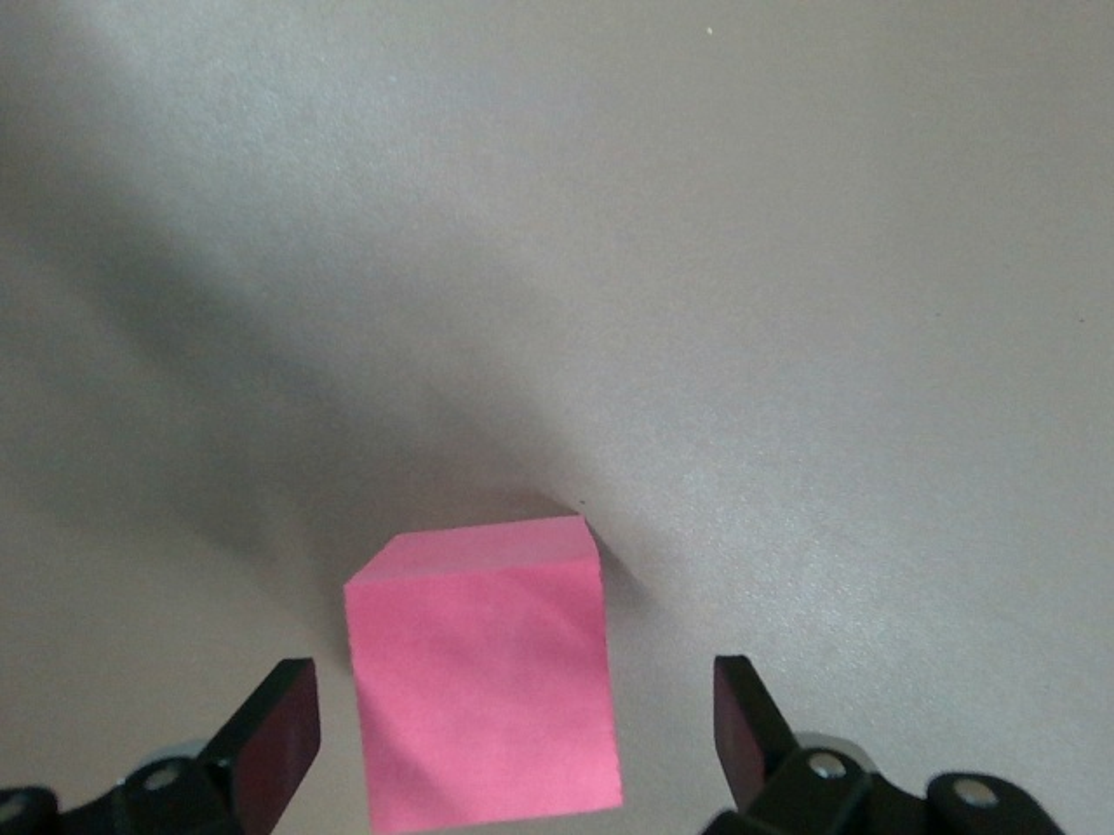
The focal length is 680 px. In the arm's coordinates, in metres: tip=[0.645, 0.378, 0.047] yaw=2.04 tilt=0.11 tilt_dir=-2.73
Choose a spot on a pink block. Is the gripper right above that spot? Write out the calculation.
Pink block: pixel (477, 635)
Spot straight below the gripper: (516, 665)
Error right in the picture ≈ -0.008 m
Error up in the picture ≈ 0.013 m
Picture right, in the arm's axes = (cos(yaw), sin(yaw)) = (cos(2.04), sin(2.04)) = (-0.452, 0.892)
Picture up, in the arm's axes = (-sin(yaw), cos(yaw)) = (-0.892, -0.452)
Move = error right × picture right + error up × picture up = -0.008 × (-0.452, 0.892) + 0.013 × (-0.892, -0.452) = (-0.008, -0.013) m
Goal = tip + move = (0.645, 0.378) + (-0.008, -0.013) = (0.637, 0.365) m
Length of the move = √((-0.008)² + (-0.013)²) = 0.015 m
Lined up (within 0.02 m)? 0.015 < 0.02, so yes
